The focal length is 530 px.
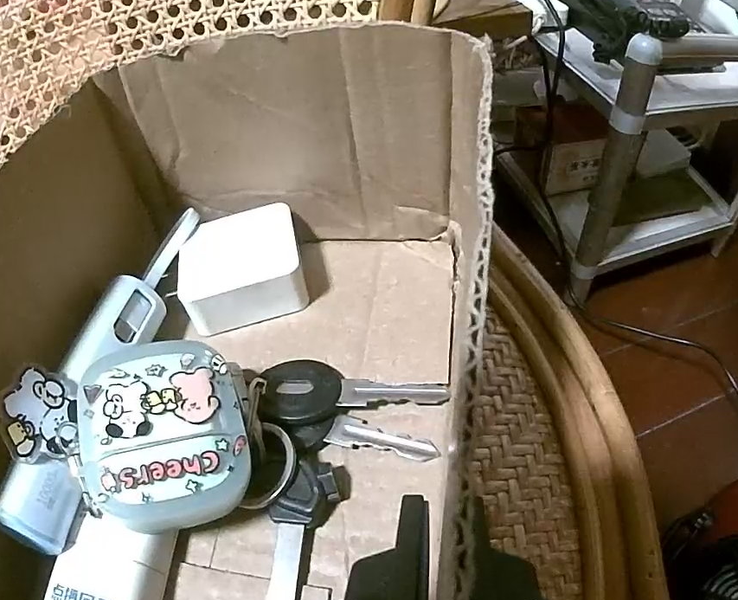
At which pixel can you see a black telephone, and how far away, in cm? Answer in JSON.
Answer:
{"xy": [614, 4], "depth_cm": 46.9}

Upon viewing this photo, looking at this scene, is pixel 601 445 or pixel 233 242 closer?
pixel 601 445

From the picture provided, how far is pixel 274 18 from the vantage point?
250 mm

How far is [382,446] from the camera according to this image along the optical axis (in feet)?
0.58

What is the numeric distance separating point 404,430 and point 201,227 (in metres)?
0.13

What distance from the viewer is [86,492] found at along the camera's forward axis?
0.483ft

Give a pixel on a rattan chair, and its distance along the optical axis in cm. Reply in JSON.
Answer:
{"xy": [528, 459], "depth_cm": 17.9}

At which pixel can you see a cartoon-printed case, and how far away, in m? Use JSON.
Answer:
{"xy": [164, 441], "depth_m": 0.145}

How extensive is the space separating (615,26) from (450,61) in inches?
16.95

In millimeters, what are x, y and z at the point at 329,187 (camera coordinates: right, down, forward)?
(-17, -48, 224)

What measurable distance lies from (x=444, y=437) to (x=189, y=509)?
0.293ft

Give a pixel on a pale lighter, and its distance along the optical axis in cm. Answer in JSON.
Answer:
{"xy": [130, 320], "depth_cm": 19.7}

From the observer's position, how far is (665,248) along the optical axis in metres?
0.70

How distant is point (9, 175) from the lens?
0.16 metres

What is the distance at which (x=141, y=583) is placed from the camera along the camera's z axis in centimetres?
14.1

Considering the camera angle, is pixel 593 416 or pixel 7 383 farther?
pixel 593 416

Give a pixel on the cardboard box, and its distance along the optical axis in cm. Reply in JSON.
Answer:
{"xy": [303, 164], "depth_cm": 21.8}

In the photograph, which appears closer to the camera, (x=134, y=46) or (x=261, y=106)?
(x=261, y=106)

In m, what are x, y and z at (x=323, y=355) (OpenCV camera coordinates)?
(-0.018, 0.021, 0.208)

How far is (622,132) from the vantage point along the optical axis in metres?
0.49

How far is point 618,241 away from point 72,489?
2.381ft

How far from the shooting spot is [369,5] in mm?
240

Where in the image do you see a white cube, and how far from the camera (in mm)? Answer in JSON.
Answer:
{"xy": [247, 268], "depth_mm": 209}
